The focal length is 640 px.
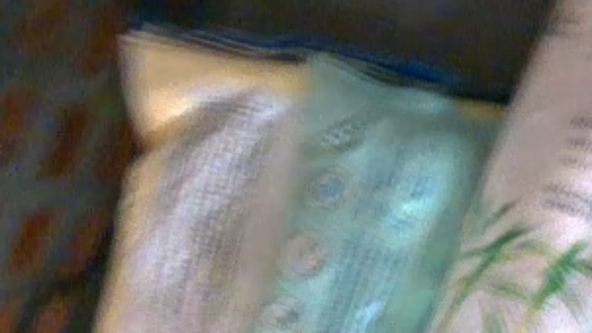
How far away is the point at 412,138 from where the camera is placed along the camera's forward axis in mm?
194

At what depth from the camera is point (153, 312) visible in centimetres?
22.4

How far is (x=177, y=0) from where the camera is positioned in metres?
0.24

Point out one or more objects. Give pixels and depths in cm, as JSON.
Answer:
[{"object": "pale green wipes pack", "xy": [340, 273], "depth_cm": 19.4}]

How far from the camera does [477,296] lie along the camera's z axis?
0.16 metres

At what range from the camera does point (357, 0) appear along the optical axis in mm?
238

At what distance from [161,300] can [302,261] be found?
0.179 ft

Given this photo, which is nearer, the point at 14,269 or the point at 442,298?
the point at 442,298

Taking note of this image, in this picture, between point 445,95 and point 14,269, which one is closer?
point 445,95

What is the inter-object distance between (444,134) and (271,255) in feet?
0.22

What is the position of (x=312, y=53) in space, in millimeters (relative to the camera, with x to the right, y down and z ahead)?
(6, -36, 212)

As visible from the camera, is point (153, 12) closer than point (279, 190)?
No

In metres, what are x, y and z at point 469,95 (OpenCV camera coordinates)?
(0.057, -0.023, 0.203)

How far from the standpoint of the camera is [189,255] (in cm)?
22.0

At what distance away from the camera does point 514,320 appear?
14.8 centimetres

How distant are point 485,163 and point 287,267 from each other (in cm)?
7.0

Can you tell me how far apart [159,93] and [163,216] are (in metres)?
0.04

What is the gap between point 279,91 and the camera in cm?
21.1
